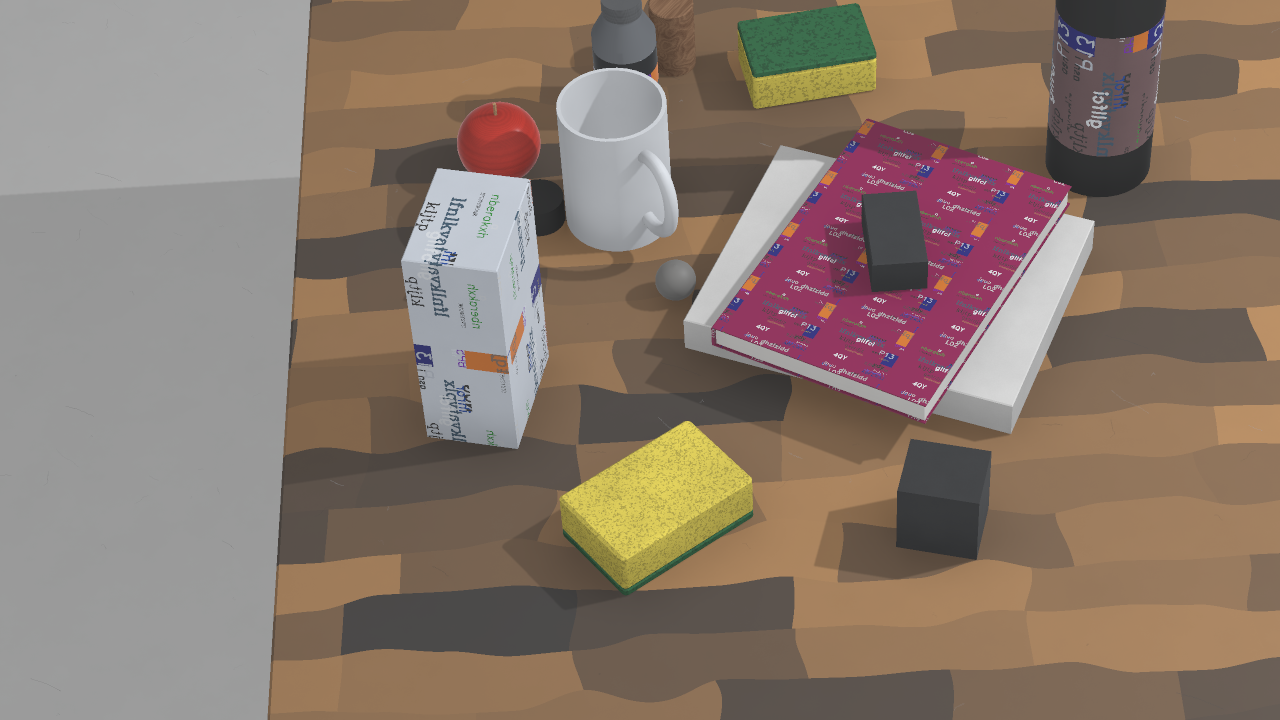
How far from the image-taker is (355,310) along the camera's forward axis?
7.031 ft

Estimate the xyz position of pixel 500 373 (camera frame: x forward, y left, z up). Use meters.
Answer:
(1.991, 0.092, -0.009)

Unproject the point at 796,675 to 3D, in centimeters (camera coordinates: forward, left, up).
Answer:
(190.2, -9.8, -19.9)

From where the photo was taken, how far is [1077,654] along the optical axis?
1902mm

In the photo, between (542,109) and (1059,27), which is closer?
(1059,27)

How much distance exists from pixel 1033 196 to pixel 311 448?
0.534 metres

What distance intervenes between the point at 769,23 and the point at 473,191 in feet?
1.295

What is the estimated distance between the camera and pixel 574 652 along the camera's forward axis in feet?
6.310

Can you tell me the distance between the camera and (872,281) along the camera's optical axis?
2057 millimetres

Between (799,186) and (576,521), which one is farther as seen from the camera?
(799,186)

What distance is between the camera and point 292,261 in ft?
10.712

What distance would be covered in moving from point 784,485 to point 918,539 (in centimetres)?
10.5

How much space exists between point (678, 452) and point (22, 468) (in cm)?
127.5

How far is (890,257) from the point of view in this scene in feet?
6.722

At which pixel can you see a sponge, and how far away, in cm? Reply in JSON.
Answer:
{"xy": [656, 507], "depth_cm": 195.3}

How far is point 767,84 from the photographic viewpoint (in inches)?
88.58

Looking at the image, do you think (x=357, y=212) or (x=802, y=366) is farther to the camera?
(x=357, y=212)

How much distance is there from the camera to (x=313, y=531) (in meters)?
2.004
